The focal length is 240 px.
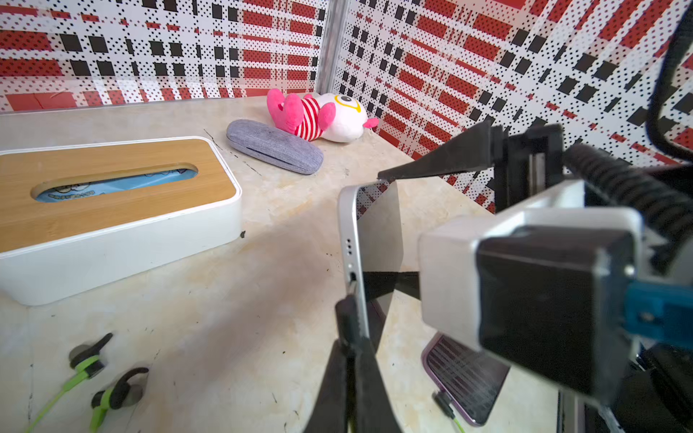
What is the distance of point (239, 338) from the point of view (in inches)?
8.67

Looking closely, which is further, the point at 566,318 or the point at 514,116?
the point at 514,116

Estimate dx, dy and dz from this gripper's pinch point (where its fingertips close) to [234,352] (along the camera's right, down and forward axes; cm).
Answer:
(-10.2, 6.3, 11.7)

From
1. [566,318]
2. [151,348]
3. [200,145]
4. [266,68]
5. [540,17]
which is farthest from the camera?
[266,68]

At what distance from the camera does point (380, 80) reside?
25.04 inches

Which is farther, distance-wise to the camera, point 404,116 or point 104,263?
point 404,116

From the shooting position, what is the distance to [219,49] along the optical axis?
505 millimetres

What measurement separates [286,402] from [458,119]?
57.6 cm

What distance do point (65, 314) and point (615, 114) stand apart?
0.737m

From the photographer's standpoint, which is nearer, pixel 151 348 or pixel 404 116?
pixel 151 348

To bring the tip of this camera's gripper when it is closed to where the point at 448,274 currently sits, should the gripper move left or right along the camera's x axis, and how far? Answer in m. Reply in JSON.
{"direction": "right", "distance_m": 0.029}

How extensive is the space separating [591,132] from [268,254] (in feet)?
1.864

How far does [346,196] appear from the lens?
0.323 feet

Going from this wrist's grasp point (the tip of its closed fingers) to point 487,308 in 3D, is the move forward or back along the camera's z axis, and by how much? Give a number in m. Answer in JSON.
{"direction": "back", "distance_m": 0.031}

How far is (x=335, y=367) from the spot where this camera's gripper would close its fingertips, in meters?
0.020

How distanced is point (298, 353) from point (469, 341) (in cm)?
19.7

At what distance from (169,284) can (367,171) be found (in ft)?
1.159

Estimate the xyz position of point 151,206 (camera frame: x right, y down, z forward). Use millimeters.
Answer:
(-179, -7, 218)

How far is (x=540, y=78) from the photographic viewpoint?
17.43 inches

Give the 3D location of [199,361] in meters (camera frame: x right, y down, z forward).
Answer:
(-0.125, 0.114, 0.201)

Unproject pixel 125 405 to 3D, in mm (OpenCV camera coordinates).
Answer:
(-158, 126, 170)

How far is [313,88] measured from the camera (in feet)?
2.385

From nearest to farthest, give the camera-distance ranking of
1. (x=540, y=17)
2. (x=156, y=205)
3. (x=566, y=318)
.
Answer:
(x=566, y=318) < (x=156, y=205) < (x=540, y=17)

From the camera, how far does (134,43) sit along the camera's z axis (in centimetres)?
41.2

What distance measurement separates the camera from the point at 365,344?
0.286 feet

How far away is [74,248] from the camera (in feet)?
0.600

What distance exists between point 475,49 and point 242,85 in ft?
1.697
